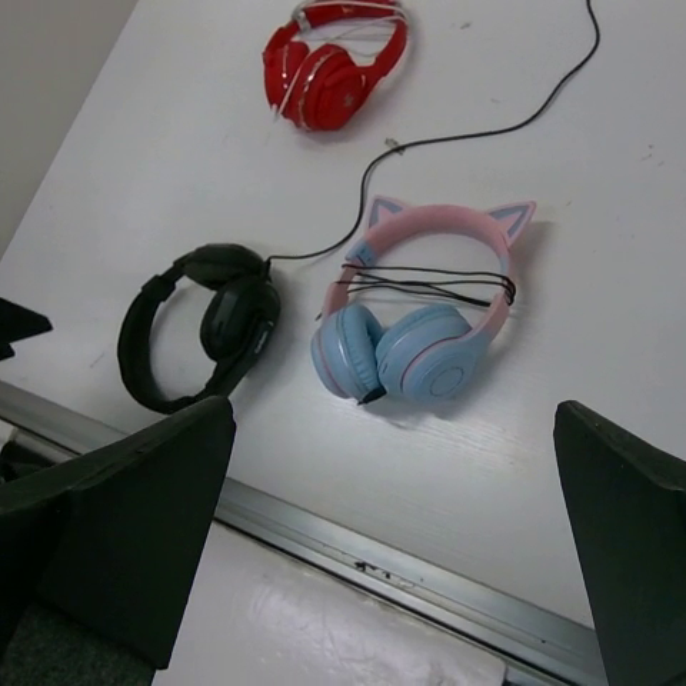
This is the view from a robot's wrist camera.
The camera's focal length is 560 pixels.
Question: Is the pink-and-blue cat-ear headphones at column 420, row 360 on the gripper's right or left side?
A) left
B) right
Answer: B) right

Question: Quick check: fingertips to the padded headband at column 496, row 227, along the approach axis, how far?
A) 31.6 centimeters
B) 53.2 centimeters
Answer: A) 31.6 centimeters

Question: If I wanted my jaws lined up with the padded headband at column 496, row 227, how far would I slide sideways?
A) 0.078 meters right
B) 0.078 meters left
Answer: A) 0.078 meters right

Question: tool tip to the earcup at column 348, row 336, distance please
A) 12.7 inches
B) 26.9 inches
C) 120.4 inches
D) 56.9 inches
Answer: A) 12.7 inches

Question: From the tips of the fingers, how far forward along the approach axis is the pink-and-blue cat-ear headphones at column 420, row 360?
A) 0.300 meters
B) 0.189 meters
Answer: B) 0.189 meters

